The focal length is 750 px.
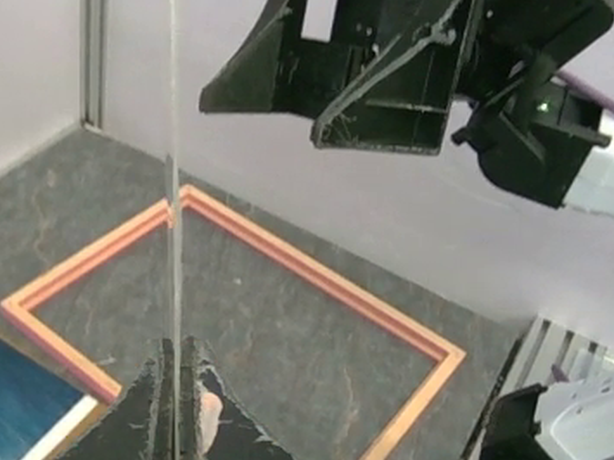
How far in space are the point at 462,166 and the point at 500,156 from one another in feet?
1.467

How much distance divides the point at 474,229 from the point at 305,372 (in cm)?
29.6

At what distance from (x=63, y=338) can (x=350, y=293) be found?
0.364 metres

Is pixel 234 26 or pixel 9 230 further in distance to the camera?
pixel 234 26

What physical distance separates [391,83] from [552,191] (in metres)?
0.178

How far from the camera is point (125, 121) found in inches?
46.20

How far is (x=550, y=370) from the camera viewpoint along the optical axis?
94.7 cm

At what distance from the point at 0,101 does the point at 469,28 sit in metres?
0.776

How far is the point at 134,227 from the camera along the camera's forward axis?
97.4 cm

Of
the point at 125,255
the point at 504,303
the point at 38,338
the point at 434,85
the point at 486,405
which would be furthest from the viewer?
the point at 504,303

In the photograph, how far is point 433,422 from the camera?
0.849 m

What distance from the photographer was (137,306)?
34.82 inches

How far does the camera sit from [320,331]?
0.917 metres

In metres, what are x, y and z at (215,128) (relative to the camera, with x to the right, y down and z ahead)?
(-0.138, -0.148, 1.097)

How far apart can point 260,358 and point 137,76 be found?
19.66 inches

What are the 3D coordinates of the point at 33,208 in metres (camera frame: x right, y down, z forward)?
(-0.373, -0.030, 0.977)

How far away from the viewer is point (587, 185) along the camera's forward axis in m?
0.520

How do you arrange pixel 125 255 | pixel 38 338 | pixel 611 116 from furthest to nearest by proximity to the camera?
pixel 125 255 > pixel 38 338 > pixel 611 116

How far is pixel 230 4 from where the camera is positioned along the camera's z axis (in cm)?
97.9

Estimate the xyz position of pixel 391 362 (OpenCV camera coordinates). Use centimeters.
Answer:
(9.5, 15.7, 90.4)

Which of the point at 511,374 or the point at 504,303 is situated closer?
the point at 511,374

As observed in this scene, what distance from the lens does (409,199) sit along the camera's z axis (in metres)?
1.012

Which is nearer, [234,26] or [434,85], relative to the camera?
[434,85]
